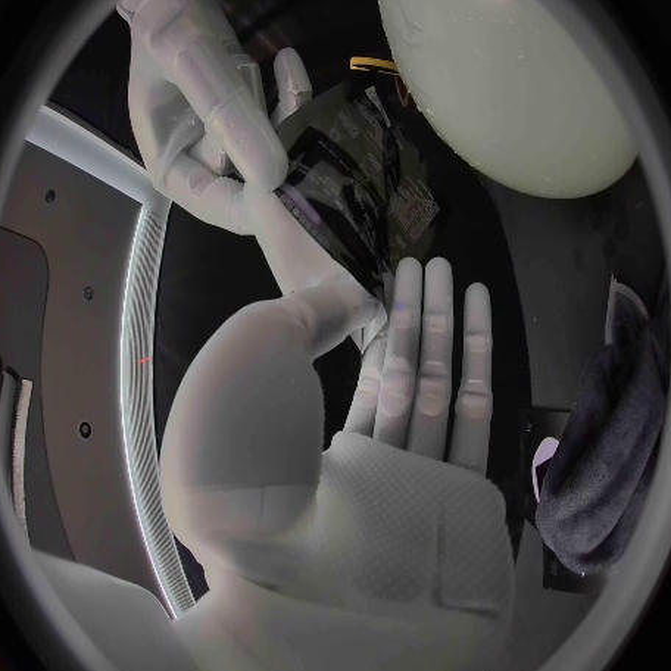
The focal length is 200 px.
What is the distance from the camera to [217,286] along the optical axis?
75.0 centimetres

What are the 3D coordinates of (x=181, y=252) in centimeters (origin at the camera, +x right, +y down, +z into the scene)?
(-83.7, -36.9, 87.1)

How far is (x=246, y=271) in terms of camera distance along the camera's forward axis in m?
0.700

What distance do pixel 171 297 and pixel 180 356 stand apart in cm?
29.0

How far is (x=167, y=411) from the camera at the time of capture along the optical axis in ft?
2.724

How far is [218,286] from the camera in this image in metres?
0.747

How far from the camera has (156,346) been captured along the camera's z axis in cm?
90.1

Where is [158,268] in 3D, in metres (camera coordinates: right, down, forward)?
(-1.090, -0.338, 0.923)

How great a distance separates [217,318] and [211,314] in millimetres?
47

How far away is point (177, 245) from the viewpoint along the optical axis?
0.897m

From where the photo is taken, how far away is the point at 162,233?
36.97 inches

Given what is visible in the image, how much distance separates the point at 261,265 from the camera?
2.233ft

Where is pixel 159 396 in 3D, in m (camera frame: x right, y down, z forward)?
(-1.008, 0.276, 0.865)

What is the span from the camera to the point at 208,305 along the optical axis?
759 millimetres

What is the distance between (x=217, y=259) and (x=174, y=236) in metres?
0.525

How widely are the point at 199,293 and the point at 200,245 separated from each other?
208mm
